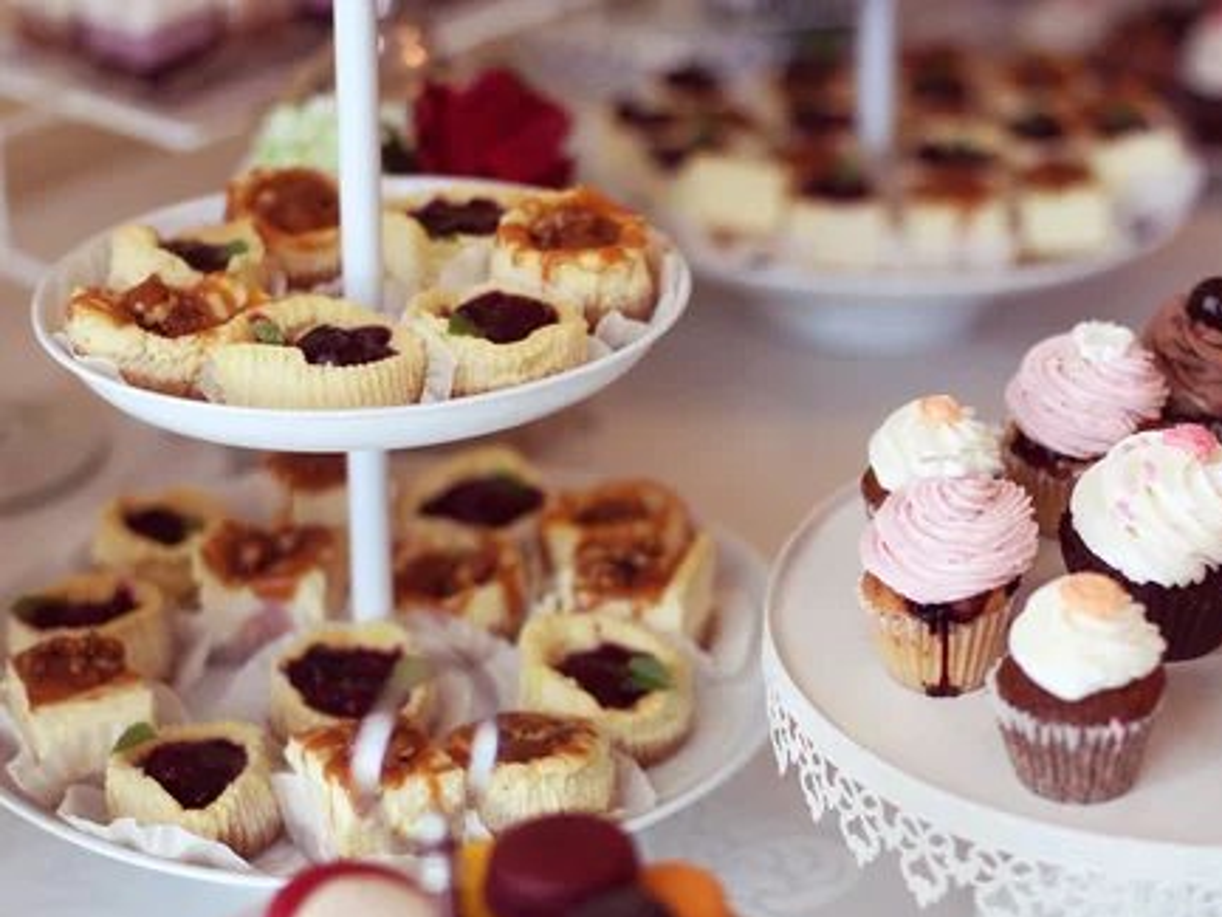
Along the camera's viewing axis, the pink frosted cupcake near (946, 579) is 95.3cm out.
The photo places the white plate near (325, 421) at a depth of 94.9cm.
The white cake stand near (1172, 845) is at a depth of 89.5cm.
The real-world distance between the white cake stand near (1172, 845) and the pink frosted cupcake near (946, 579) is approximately 11.0cm.
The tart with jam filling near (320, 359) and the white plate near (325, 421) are 2.8cm apart.
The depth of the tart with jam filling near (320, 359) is 96.9cm.
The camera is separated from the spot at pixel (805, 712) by 95.3cm.
